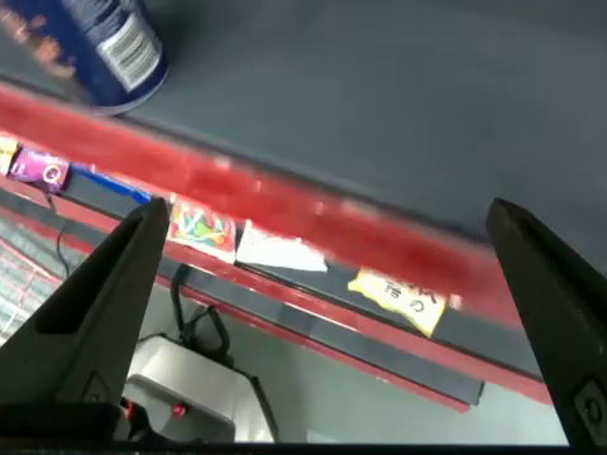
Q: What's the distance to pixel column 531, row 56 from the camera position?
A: 24 cm
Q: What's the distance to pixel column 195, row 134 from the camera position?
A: 23 cm
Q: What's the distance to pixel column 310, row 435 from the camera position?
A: 101 cm
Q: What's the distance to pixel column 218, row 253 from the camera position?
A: 65 cm
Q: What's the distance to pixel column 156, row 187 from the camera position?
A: 26 cm
